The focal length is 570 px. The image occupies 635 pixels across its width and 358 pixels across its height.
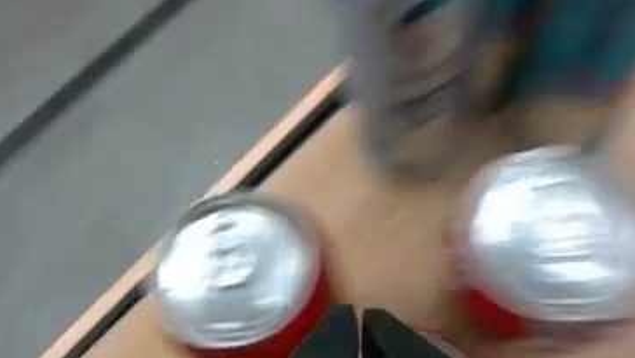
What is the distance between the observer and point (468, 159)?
1.047ft

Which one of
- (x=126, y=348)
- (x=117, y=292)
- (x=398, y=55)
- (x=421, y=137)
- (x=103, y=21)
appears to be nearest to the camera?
(x=398, y=55)

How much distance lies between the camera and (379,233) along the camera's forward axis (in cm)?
30.9

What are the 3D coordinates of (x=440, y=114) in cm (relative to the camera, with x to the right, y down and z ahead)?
(5.6, -2.9, 26.3)

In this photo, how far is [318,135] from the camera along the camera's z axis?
34.0 cm

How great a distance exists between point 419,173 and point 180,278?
0.540ft

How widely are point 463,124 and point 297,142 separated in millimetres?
111

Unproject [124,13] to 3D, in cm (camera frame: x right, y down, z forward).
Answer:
(-55.2, -46.9, 164.7)

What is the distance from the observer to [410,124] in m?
0.263

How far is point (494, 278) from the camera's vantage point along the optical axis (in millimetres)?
163

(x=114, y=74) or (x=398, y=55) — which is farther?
(x=114, y=74)

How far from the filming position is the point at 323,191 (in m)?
0.325

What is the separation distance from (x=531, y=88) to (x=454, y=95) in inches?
1.48

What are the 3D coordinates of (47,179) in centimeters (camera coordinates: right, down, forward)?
(-69.7, 0.1, 144.8)

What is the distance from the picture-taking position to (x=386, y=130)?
0.266 m

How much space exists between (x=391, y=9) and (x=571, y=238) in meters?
0.094

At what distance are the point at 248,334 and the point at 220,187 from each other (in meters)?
0.204

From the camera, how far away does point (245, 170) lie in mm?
363

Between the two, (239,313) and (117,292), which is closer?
(239,313)

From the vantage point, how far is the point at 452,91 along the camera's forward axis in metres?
0.256

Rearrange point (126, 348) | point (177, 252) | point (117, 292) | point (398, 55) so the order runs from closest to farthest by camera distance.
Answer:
point (177, 252) → point (398, 55) → point (126, 348) → point (117, 292)

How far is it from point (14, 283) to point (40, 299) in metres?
0.090

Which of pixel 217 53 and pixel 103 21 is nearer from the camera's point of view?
pixel 217 53
